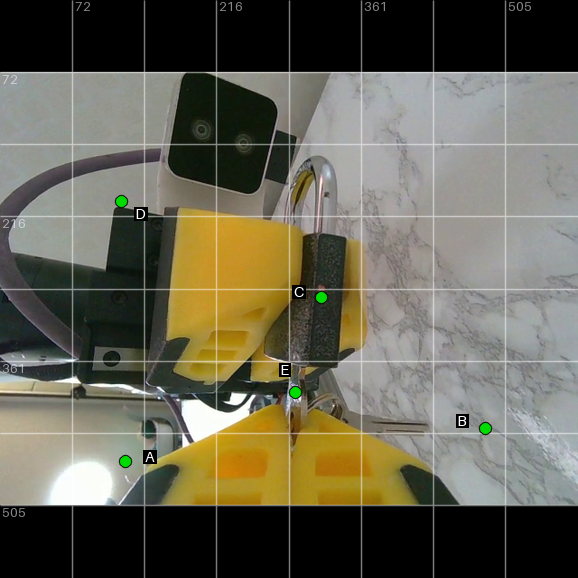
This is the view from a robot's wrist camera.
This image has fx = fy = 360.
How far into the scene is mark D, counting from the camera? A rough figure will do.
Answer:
It's 57cm away.
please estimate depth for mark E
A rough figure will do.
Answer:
I'd say 9cm.
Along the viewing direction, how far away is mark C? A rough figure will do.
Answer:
Estimated at 7cm.
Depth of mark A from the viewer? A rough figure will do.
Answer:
260cm.
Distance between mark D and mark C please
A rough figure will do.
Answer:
Roughly 59cm.
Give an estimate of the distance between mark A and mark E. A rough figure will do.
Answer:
304cm
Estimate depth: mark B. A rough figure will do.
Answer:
Its depth is about 20cm.
